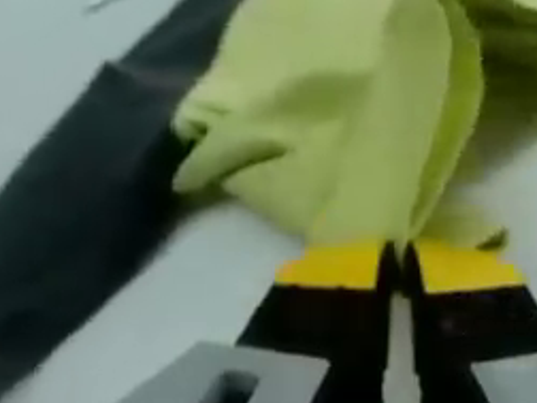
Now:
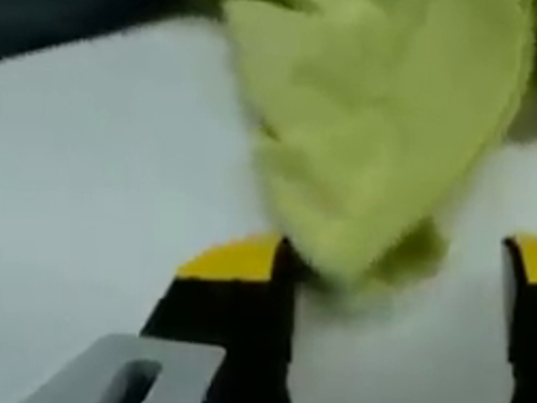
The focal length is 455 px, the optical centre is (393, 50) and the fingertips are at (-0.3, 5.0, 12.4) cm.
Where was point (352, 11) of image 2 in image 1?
[324, 135]
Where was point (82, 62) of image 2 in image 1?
[140, 302]
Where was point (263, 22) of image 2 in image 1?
[265, 177]
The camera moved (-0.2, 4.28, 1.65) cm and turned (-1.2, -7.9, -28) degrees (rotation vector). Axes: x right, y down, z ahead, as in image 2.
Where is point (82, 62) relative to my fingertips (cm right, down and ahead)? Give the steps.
Match in image 1: (140, 302)
Lens distortion: too large to triangulate
Depth ≈ 15.1 cm
Right of the camera ≈ -12.5 cm
Down from the camera ≈ 0.5 cm
Offset = (right, down, depth) - fingertips = (-12.5, 0.5, 15.1) - (-0.3, 5.0, 12.4) = (-12.2, -4.5, 2.7) cm
Between the fingers? no
